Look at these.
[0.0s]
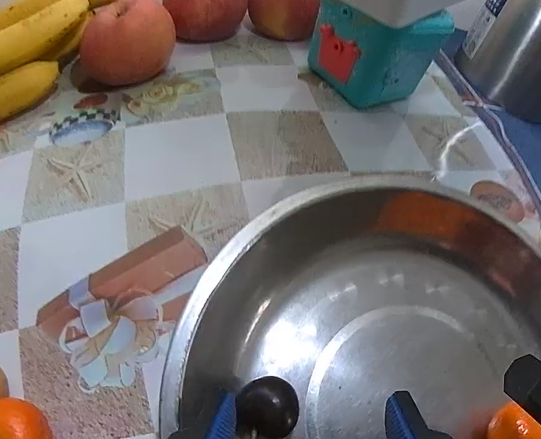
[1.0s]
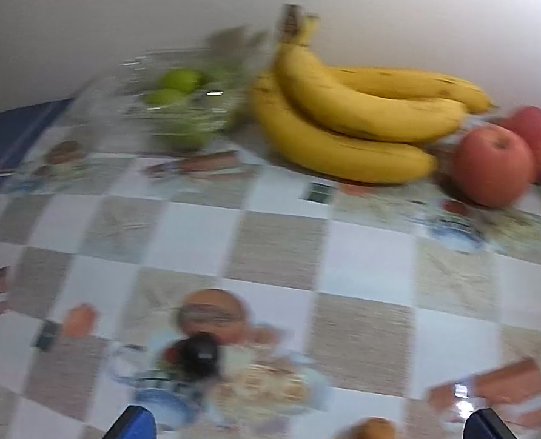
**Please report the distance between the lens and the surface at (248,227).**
282 millimetres

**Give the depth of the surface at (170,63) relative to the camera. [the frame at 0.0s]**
278 millimetres

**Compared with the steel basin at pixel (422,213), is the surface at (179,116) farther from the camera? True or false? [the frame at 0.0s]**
true

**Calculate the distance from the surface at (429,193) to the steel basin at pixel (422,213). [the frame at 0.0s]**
12 millimetres

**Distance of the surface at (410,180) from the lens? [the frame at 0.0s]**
189 millimetres

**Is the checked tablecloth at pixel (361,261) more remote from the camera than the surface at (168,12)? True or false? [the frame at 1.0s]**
false

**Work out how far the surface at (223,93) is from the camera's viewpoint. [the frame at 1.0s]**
337 millimetres

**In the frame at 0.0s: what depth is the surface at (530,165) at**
273 millimetres

